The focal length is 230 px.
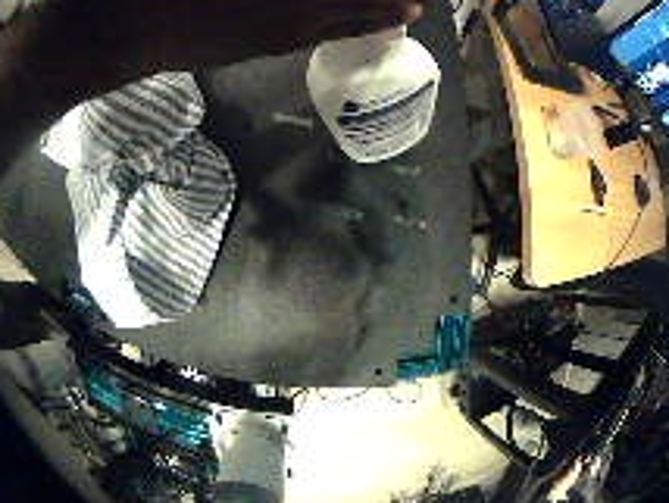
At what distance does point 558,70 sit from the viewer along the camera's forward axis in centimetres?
30.3

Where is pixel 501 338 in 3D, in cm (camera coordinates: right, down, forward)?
(76.3, 47.6, 96.3)

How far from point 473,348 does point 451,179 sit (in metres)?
0.957

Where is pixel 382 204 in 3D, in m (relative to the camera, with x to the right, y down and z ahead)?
(0.058, -0.055, 0.276)

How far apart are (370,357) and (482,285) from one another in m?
1.086

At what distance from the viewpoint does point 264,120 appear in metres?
0.257

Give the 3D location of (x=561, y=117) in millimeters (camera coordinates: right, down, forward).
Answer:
(435, -226, 265)

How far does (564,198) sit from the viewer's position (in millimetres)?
322

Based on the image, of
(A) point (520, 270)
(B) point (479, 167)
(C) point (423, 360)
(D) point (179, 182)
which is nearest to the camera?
(D) point (179, 182)

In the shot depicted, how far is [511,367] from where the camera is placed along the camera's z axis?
2.274ft

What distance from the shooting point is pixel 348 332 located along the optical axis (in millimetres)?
283

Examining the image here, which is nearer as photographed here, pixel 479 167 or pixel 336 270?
pixel 336 270

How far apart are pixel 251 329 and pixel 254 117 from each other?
253 millimetres

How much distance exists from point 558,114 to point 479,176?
2.632 feet

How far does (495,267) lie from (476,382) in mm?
577

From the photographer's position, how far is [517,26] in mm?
287

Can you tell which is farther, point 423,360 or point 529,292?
point 529,292

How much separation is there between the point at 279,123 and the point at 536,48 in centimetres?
66.5

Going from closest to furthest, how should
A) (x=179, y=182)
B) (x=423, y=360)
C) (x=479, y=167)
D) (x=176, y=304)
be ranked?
(x=179, y=182) → (x=176, y=304) → (x=423, y=360) → (x=479, y=167)

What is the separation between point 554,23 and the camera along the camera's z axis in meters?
0.149

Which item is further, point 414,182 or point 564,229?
point 564,229

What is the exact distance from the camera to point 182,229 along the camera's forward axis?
243mm

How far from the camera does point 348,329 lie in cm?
28.3
